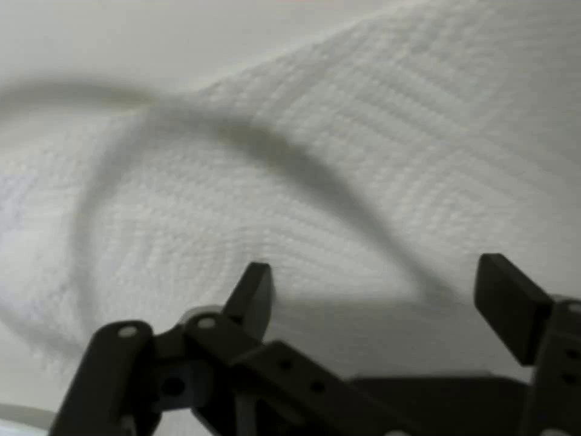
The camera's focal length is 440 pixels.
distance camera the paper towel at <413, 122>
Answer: Maybe 13.4 centimetres.
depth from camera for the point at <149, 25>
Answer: Roughly 11.6 centimetres from the viewpoint.
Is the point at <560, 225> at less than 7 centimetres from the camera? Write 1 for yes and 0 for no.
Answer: 0
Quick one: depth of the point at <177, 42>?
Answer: Roughly 11.8 centimetres from the viewpoint.
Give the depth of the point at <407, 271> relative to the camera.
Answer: That's 15.9 centimetres.
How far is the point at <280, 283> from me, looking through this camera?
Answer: 15.6 centimetres.
